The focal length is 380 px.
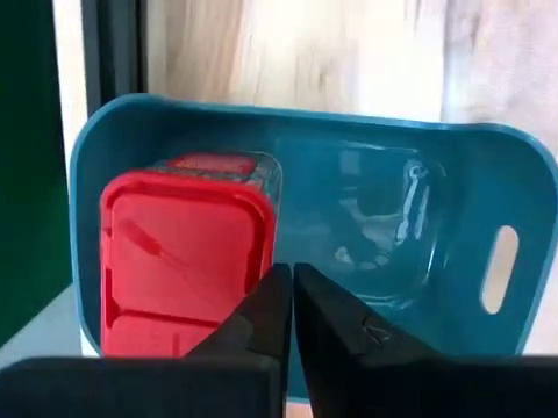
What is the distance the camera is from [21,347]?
1199 mm

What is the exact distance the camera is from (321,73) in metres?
0.167

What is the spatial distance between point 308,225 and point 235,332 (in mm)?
119

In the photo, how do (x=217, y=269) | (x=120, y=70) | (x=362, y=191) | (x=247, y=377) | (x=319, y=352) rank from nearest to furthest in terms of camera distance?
(x=247, y=377)
(x=319, y=352)
(x=217, y=269)
(x=120, y=70)
(x=362, y=191)

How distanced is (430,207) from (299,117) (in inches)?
3.12

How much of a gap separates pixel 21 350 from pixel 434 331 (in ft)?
4.774

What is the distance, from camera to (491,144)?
0.439 ft

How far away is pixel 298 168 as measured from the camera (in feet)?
0.571

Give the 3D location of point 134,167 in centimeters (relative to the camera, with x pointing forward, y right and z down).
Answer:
(14.6, -5.7, -1.6)

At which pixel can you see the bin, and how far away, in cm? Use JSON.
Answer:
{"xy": [534, 221], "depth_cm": 12.3}

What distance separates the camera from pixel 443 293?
17.2 cm

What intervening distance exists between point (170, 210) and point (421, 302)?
0.133 m

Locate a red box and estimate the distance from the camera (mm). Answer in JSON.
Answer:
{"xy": [187, 269], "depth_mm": 99}

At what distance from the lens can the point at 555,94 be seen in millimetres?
167

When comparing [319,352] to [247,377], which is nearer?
[247,377]

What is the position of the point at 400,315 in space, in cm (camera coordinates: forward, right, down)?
(18.0, 5.7, 5.0)

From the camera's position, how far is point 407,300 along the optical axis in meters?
0.183

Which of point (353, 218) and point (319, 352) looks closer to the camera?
point (319, 352)

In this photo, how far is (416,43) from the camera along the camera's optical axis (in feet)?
0.535
